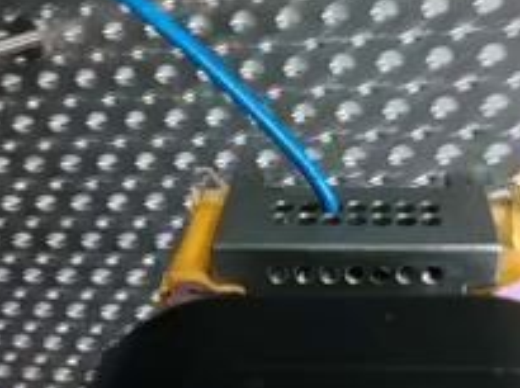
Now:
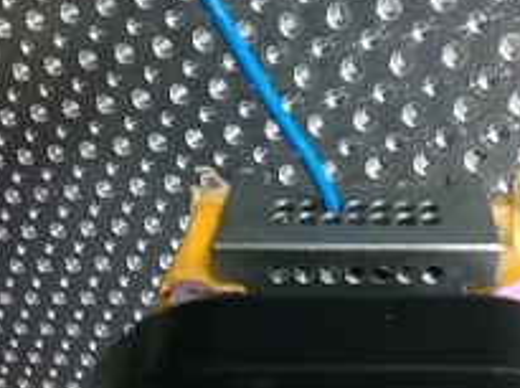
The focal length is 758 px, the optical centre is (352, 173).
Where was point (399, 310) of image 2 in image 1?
on the gripper
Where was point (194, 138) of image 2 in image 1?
out of view
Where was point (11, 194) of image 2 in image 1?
out of view
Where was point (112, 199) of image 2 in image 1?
out of view
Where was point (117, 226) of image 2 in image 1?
out of view
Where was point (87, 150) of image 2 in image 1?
out of view
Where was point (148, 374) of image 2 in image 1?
on the gripper
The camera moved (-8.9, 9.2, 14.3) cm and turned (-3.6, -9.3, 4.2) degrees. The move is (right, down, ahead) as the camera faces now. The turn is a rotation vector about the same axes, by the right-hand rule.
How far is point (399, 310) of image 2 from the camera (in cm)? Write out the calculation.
Same point in image 1: it moves with the camera, so can't triangulate
Depth ≈ 8.7 cm
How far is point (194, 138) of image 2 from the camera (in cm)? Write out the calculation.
Same point in image 1: out of view, so can't triangulate
Depth ≈ 32.8 cm
